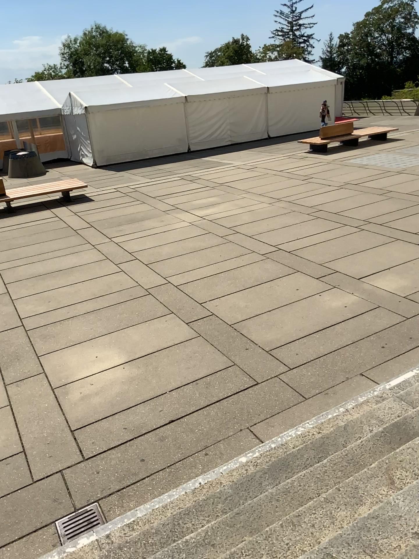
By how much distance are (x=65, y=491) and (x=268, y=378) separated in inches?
82.5

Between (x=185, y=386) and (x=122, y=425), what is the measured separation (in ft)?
2.47

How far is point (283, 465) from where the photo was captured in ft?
10.5

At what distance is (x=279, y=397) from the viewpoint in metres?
4.29

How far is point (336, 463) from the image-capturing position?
115 inches

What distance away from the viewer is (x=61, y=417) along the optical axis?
419cm

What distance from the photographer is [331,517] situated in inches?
93.7

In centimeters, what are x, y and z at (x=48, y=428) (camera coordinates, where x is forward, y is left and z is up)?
(406, 141, -136)

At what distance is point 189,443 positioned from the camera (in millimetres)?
3797

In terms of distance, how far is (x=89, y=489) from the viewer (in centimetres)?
342

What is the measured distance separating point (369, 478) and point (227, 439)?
1.44 m

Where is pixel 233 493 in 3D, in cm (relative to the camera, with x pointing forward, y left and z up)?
(298, -16, -142)

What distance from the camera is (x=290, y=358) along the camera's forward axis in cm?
484

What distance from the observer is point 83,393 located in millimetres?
4496

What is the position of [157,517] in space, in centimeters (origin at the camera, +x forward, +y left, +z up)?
(290, 32, -153)
